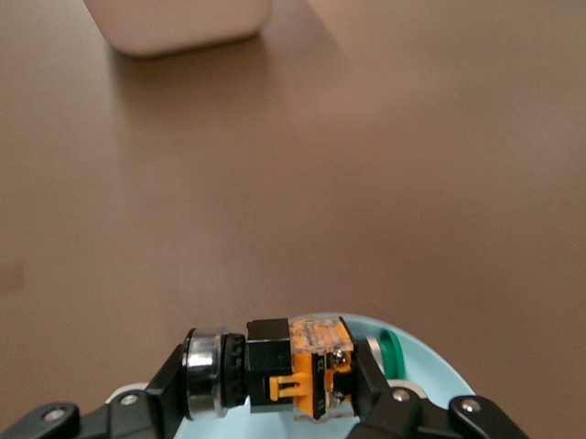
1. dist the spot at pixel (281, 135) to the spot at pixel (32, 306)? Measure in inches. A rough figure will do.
10
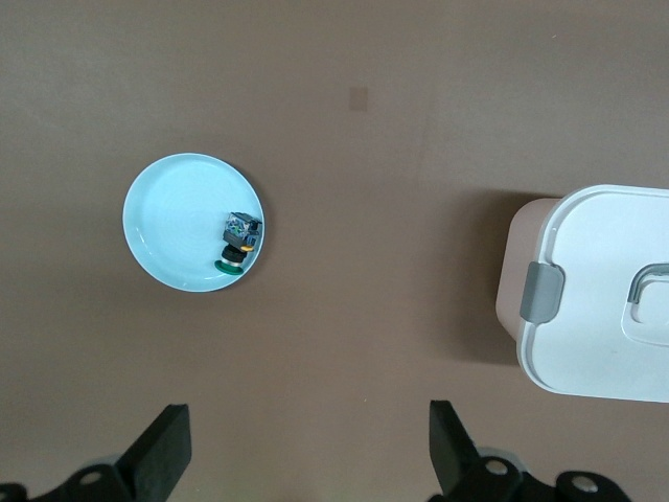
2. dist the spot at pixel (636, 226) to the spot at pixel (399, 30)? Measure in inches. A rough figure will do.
14
